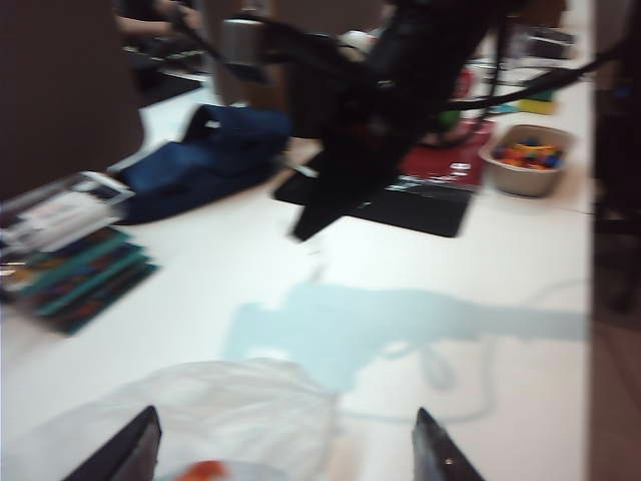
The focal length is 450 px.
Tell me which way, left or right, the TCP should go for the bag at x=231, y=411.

left

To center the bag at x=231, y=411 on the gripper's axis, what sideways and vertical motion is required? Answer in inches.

left 3.0; down 9.3

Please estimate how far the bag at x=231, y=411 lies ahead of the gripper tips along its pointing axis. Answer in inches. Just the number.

8.1

